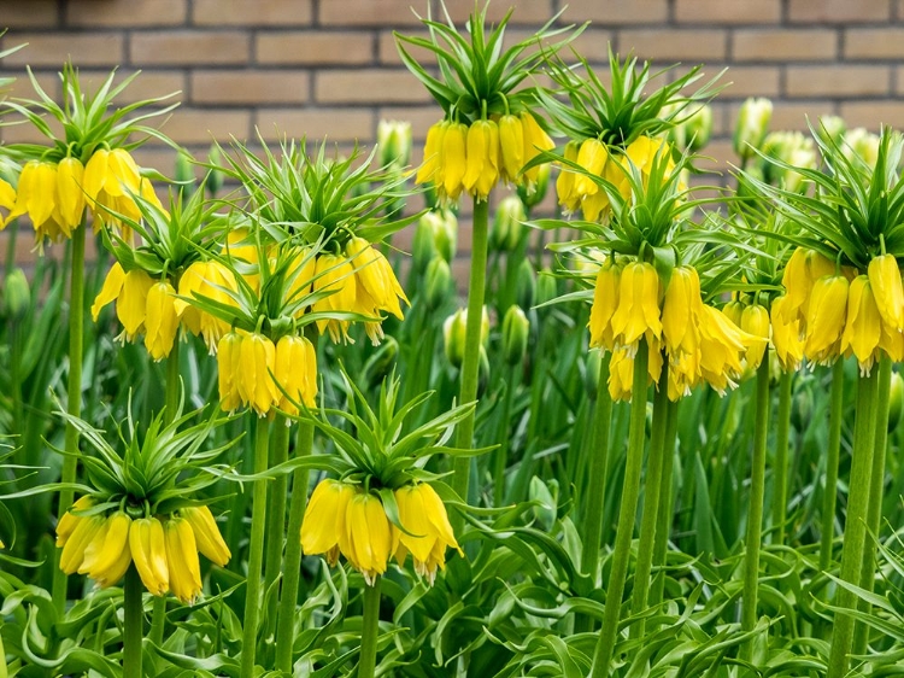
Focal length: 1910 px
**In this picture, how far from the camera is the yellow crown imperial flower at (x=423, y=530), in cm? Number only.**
134

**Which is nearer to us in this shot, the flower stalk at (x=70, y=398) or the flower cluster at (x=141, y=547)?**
flower cluster

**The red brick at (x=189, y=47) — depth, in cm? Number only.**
347

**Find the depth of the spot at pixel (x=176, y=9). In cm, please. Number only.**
345

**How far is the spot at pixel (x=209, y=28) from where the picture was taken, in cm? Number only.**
347

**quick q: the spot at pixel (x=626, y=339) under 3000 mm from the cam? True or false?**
True.

